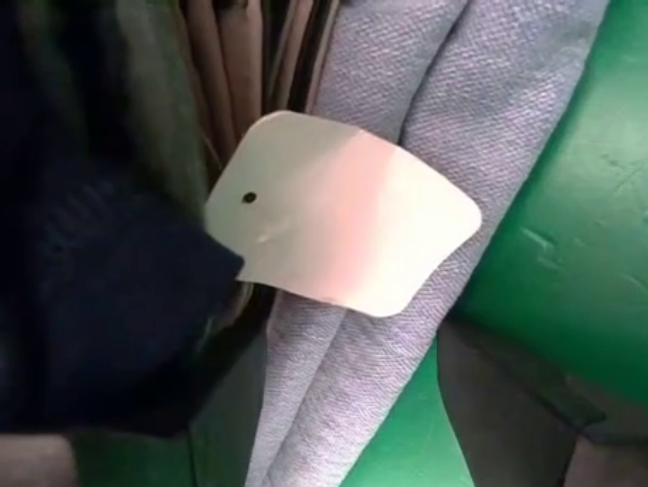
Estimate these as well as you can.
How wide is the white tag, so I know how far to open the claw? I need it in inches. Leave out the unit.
1.3
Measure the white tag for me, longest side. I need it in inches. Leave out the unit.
1.9
